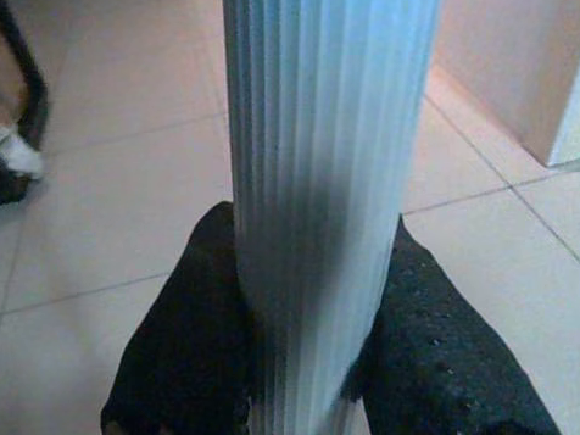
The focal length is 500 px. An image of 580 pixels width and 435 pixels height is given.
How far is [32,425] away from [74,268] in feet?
0.972

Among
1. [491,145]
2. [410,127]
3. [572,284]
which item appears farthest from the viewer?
[491,145]

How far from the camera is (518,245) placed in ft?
2.978

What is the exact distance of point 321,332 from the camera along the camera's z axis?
0.066 meters

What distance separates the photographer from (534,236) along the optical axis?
916 mm

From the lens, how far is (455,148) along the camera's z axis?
1096 mm

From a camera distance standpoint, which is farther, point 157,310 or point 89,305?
point 89,305

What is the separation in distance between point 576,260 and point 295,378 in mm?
946

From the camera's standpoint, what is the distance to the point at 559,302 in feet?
2.734

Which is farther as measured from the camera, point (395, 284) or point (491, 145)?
point (491, 145)

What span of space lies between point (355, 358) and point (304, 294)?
0.59 inches

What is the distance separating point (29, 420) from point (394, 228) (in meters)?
0.903

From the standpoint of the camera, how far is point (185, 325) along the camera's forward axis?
0.062m

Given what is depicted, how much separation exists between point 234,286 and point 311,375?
0.054 feet

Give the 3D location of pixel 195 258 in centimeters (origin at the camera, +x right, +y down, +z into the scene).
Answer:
(-1.4, 0.6, 7.2)

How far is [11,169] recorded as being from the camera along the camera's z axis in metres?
1.046

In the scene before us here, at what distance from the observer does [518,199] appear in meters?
0.977

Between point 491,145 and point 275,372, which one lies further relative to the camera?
point 491,145

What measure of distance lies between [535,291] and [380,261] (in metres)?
0.887

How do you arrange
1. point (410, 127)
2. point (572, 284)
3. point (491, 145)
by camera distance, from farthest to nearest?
point (491, 145) → point (572, 284) → point (410, 127)

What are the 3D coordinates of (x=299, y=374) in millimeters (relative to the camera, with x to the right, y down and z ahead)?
(1, 22, 71)

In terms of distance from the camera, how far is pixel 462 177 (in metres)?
1.033

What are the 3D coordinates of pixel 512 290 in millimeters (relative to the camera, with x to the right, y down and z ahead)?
(371, 122, 855)
